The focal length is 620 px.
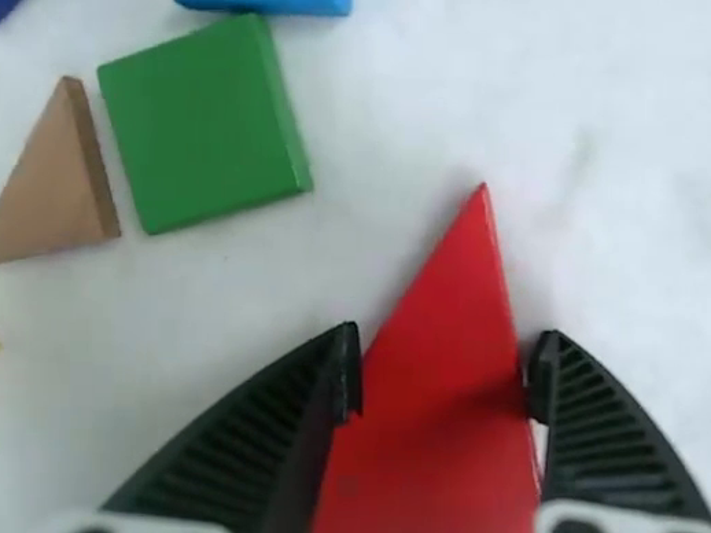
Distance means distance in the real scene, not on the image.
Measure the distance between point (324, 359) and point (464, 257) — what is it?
1.46 inches

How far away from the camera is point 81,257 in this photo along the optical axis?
0.505 feet

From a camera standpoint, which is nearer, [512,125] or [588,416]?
[588,416]

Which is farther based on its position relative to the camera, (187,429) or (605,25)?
(605,25)

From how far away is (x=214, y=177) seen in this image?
13.6cm

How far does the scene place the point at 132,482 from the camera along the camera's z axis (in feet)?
0.293

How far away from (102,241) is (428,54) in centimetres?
8.4

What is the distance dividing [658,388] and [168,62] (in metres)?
0.128

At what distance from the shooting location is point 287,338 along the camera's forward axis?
147 millimetres

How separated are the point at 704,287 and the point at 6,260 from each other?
0.158m

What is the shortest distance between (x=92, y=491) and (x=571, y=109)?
14.9 centimetres

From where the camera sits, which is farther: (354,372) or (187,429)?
(354,372)

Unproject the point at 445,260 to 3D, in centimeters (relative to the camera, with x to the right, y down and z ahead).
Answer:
(1.9, -0.1, 13.2)

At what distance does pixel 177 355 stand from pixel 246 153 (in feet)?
0.174

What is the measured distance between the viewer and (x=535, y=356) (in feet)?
0.411

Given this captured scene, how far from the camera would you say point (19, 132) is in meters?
0.151

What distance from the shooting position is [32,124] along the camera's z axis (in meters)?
0.150

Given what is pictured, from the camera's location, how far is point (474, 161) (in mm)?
134

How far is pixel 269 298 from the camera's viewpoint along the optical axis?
0.482 feet

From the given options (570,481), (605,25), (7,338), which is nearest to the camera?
(570,481)

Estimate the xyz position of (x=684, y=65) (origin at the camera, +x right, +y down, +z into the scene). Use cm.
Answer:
(6.8, -4.2, 12.4)

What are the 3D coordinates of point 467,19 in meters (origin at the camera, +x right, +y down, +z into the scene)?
(0.024, -0.053, 0.130)

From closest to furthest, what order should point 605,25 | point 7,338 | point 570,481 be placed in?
point 570,481
point 605,25
point 7,338
